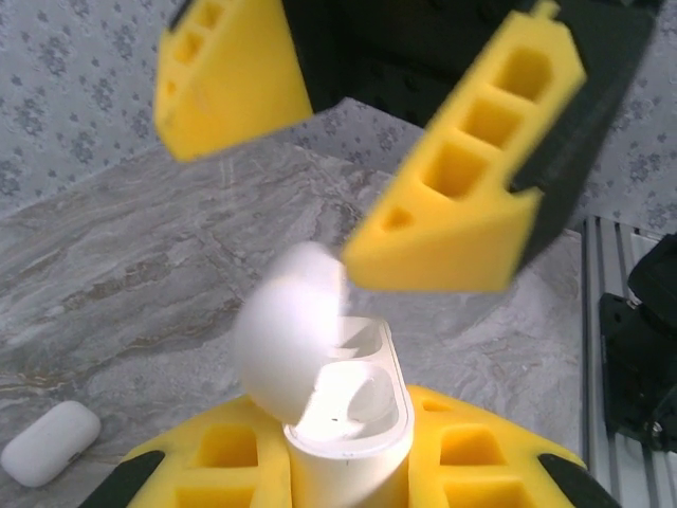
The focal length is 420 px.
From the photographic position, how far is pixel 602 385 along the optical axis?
0.418m

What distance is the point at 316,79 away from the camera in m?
0.161

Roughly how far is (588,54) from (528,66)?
0.42 inches

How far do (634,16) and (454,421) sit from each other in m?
0.080

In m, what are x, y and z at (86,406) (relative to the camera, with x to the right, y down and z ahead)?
(-0.218, 0.129, 0.347)

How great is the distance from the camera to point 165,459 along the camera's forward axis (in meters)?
0.060

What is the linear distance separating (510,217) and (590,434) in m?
0.398

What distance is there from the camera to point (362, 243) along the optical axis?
0.276ft

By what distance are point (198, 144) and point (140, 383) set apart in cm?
31.3

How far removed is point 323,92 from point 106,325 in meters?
0.366

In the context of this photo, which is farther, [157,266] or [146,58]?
[146,58]

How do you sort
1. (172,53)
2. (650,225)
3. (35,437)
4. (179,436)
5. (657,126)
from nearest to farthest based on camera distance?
(179,436) < (172,53) < (35,437) < (657,126) < (650,225)

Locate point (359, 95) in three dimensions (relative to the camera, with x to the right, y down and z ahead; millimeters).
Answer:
(6, -65, 171)

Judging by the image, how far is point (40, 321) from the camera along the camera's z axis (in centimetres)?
41.1

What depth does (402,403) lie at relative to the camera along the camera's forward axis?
0.228ft

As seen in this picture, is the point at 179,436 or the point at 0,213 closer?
the point at 179,436

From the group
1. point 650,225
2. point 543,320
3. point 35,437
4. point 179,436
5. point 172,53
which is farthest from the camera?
point 650,225

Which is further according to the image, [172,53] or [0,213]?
[0,213]

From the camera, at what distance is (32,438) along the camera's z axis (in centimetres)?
30.4

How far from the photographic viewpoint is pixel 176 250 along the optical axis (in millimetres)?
516

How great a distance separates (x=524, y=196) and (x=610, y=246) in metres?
0.660

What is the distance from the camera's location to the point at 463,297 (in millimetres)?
501

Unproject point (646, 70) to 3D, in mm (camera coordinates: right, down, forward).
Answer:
(406, -247, 549)
